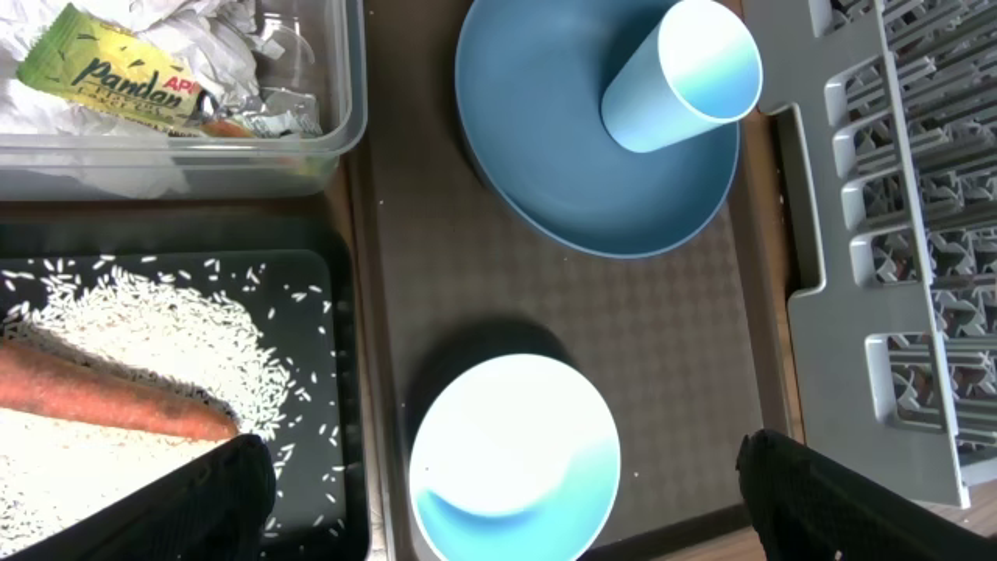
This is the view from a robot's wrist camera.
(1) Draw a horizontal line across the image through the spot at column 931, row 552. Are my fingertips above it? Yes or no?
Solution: Yes.
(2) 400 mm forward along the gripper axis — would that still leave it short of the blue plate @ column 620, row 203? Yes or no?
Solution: No
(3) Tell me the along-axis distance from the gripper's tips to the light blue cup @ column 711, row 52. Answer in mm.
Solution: The light blue cup @ column 711, row 52: 283 mm.
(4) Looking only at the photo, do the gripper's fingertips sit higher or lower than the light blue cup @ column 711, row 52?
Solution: The gripper's fingertips are lower in the photo.
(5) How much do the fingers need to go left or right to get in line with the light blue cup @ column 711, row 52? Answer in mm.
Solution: Maybe 134 mm right.
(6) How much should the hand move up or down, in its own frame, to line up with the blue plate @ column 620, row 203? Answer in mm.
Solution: It's 36 mm down in the gripper's frame.
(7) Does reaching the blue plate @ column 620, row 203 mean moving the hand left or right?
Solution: Right, I think.
